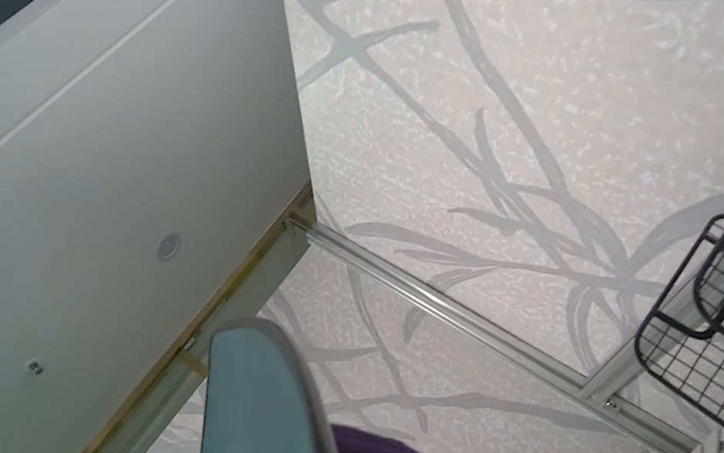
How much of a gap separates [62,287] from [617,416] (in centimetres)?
185.8

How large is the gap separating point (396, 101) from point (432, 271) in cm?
31.6

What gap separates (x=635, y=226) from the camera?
22.74 inches

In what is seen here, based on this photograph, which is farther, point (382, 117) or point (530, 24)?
point (382, 117)

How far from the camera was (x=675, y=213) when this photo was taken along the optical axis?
0.537m

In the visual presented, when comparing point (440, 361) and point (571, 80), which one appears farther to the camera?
point (440, 361)

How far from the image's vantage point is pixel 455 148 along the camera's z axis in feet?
2.145

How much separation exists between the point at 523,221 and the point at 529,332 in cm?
23.3

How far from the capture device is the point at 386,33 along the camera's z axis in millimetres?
596

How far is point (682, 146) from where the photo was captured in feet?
1.606

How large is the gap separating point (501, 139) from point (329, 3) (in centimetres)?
24.6

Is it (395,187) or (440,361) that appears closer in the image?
(395,187)

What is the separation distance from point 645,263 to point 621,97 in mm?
203

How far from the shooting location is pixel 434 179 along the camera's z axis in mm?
718

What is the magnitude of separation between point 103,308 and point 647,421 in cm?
201.2

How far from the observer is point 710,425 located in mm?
709

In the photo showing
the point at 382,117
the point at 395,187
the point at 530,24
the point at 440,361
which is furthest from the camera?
the point at 440,361

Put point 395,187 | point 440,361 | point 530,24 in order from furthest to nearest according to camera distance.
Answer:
point 440,361 → point 395,187 → point 530,24

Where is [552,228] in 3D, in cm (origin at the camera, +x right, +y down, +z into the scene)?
(23.4, 0.5, 65.2)

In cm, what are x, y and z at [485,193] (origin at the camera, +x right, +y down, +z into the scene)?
(15.8, -3.7, 67.8)

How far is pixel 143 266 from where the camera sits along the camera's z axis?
2196 millimetres

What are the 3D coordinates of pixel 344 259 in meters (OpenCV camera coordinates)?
(-0.038, 0.063, 0.976)

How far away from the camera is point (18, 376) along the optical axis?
1.844m
